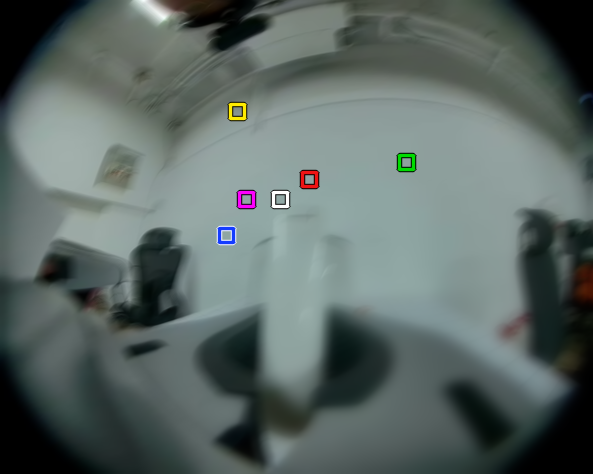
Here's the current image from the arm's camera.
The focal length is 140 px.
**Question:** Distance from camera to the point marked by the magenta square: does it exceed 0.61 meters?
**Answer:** Yes.

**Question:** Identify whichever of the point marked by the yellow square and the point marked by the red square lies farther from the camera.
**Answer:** point marked by the yellow square

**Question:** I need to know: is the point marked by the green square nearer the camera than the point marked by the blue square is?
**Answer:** Yes.

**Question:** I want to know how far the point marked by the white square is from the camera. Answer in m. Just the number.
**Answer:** 0.847

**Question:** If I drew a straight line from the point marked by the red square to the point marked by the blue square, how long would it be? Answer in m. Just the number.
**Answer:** 0.698

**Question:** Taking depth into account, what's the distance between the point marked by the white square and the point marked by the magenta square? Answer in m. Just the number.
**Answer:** 0.269

